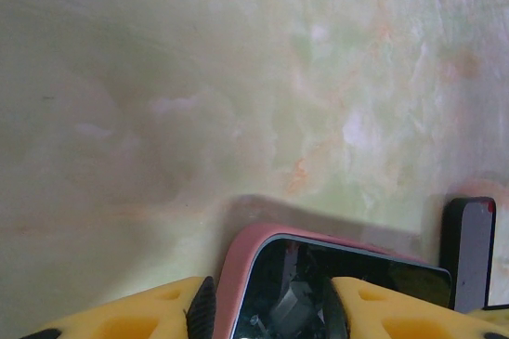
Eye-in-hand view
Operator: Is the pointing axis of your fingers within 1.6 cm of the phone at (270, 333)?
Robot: no
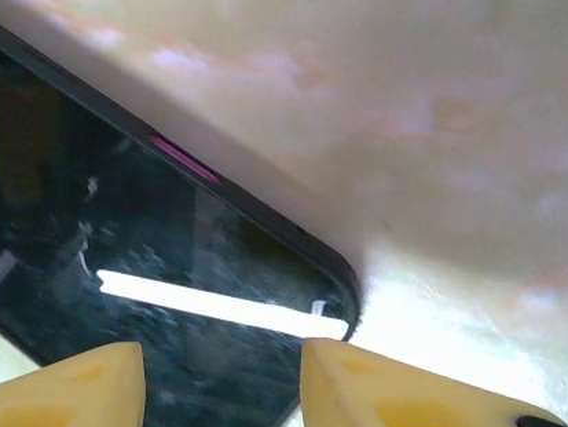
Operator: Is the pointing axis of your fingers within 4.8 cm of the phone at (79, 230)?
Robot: yes
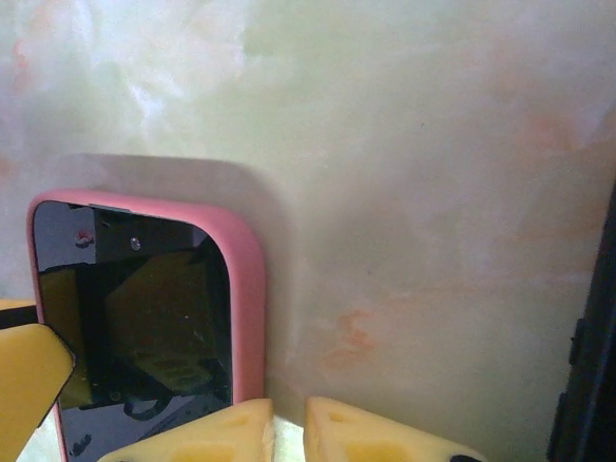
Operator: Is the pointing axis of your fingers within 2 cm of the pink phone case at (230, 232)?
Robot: no
